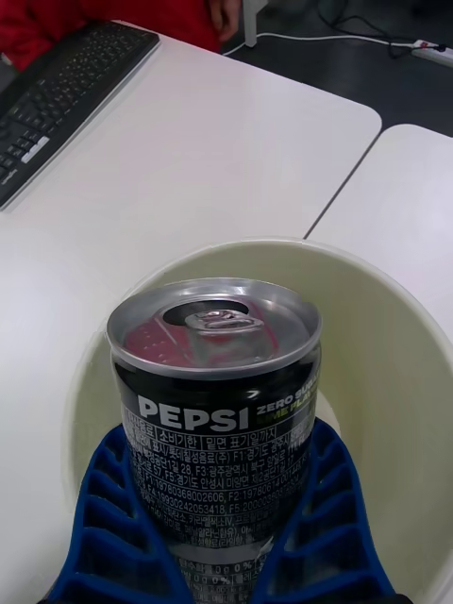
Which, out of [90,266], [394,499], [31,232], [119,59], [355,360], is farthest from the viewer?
[119,59]

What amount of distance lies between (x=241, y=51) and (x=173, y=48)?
5.023 ft

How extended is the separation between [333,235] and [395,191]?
0.356 feet

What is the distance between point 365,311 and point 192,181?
1.269 ft

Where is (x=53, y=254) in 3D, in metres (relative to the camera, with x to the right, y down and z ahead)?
(-0.243, -0.070, 0.522)

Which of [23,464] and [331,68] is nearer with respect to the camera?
[23,464]

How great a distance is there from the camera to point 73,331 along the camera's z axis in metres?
0.471

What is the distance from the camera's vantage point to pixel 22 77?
665 mm

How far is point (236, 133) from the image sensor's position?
0.571 meters

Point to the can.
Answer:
[215,396]

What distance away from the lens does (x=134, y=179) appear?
55.7 centimetres

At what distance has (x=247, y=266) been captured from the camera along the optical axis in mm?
240

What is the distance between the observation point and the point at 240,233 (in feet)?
1.634

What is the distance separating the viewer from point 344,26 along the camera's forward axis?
73.36 inches

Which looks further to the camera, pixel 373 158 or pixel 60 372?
pixel 373 158

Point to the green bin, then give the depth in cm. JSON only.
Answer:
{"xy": [377, 359], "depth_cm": 24.2}

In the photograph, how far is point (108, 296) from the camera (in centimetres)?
48.4

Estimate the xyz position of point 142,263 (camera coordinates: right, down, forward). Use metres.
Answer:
(-0.111, -0.054, 0.497)

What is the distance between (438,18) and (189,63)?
183.6 cm
